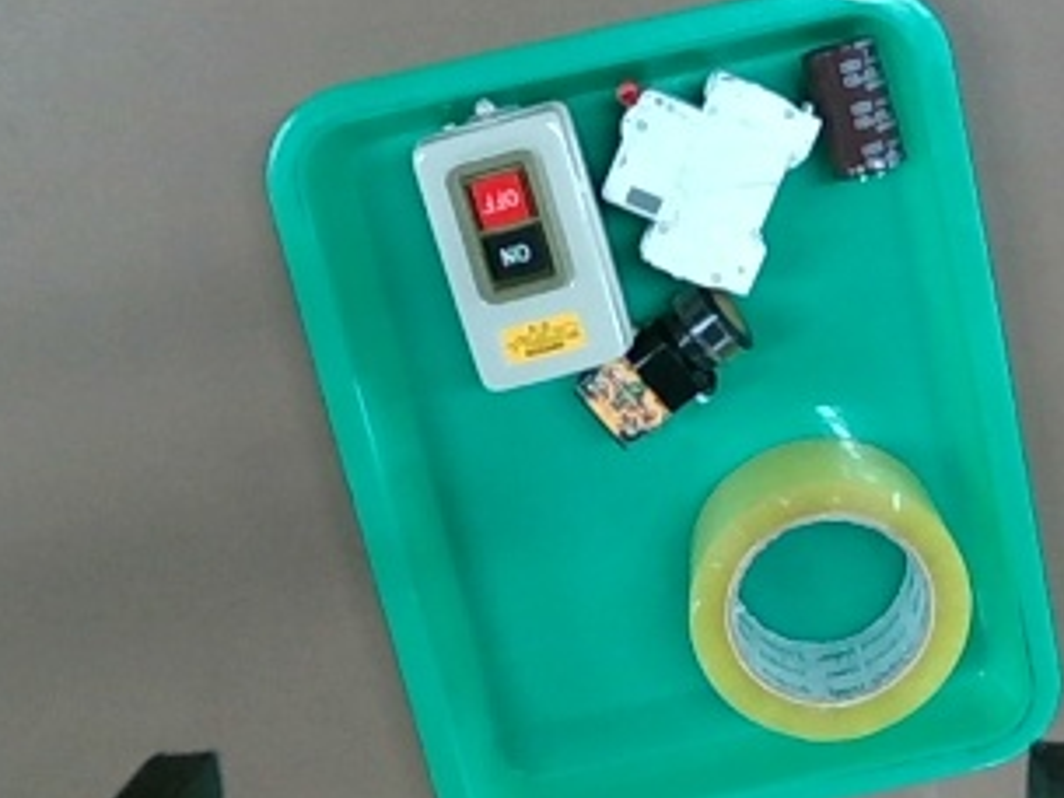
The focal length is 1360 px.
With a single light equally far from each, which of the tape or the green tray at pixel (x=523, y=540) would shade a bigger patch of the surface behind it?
the green tray
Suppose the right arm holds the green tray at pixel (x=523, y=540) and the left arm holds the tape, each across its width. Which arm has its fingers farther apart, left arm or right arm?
right arm
